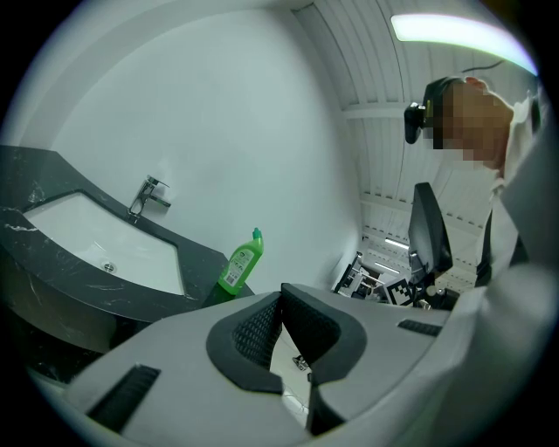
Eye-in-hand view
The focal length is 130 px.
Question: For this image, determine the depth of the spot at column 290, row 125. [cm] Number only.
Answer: 79.8

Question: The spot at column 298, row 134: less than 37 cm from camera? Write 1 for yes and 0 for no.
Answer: 0

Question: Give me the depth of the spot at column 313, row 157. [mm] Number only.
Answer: 1063

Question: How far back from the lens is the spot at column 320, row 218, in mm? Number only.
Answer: 1464

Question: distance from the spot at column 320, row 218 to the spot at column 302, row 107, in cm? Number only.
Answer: 109.8

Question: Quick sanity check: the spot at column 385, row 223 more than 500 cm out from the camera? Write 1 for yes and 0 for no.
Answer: 0

